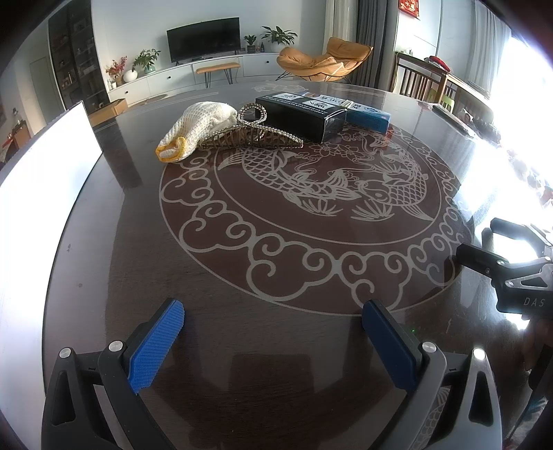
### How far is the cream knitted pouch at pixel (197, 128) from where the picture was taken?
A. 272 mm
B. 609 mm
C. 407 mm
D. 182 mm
D.

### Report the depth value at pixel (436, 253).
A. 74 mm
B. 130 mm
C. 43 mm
B.

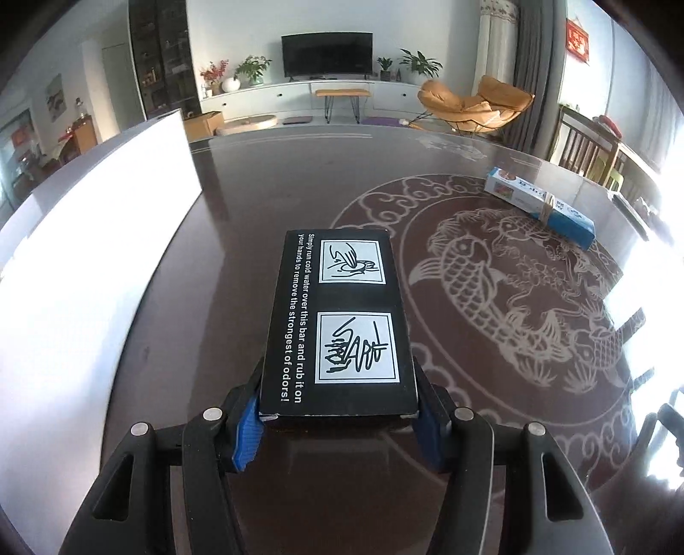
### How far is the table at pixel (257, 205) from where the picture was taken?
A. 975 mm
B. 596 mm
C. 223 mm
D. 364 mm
C.

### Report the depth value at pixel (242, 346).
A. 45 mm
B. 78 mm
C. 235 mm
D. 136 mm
D.

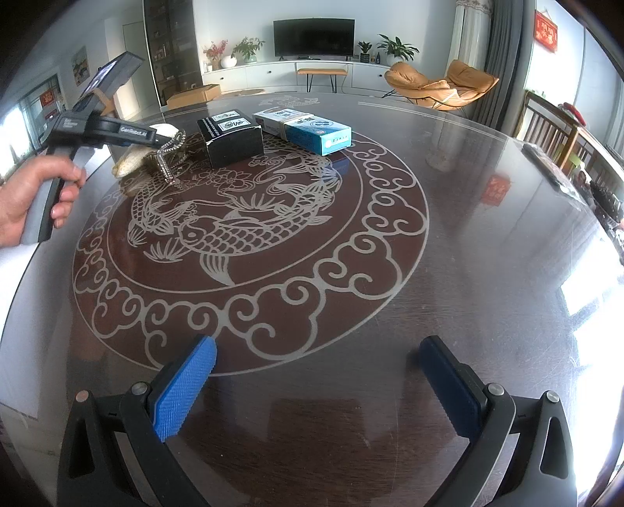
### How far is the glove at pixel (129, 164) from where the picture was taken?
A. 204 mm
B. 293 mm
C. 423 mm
A.

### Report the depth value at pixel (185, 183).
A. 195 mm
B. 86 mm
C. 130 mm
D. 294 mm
A.

